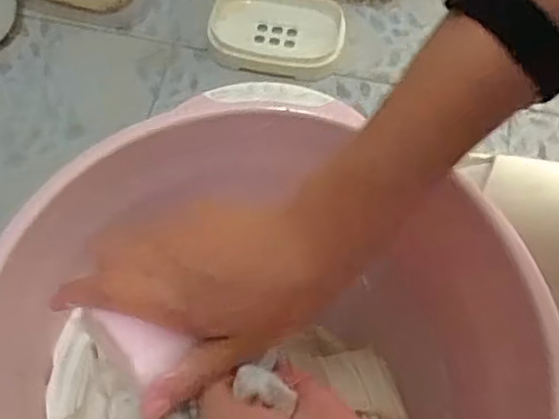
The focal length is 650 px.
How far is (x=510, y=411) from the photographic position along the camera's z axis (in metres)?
0.401

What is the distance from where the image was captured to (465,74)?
30.0cm

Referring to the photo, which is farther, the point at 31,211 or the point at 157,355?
the point at 31,211

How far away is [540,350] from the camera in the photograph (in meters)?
0.406

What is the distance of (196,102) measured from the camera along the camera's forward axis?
0.398m

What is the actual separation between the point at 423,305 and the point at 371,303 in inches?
1.26

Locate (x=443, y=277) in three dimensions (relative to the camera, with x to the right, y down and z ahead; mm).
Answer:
(101, 42, 421)

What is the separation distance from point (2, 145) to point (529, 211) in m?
0.409

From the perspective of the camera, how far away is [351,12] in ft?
2.071

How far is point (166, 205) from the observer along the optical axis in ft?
1.409

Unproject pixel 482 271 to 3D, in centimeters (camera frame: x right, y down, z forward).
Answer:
(12.4, 3.8, 41.8)

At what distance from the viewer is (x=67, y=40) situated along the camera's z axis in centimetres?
58.8

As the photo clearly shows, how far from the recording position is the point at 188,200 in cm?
43.3

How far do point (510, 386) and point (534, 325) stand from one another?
0.039 m

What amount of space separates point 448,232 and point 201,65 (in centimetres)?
28.2

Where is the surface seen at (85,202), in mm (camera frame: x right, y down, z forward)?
(-124, -5, 407)

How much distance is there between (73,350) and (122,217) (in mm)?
88

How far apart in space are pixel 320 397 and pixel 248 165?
0.550ft

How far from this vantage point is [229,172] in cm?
43.5
